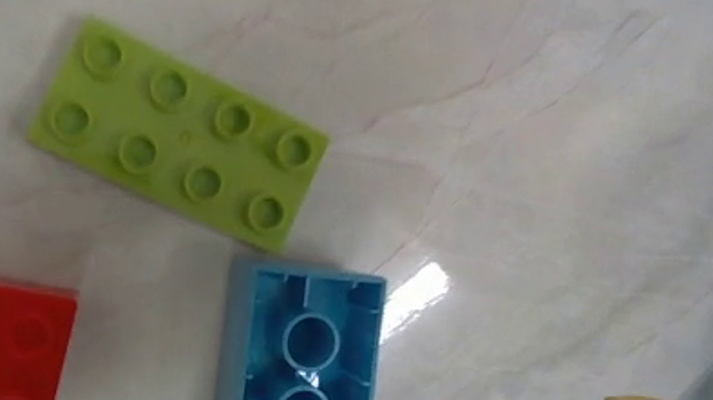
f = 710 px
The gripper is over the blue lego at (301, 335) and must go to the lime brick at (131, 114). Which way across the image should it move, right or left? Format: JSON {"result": "left"}
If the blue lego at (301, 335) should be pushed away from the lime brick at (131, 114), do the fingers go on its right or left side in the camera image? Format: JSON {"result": "left"}
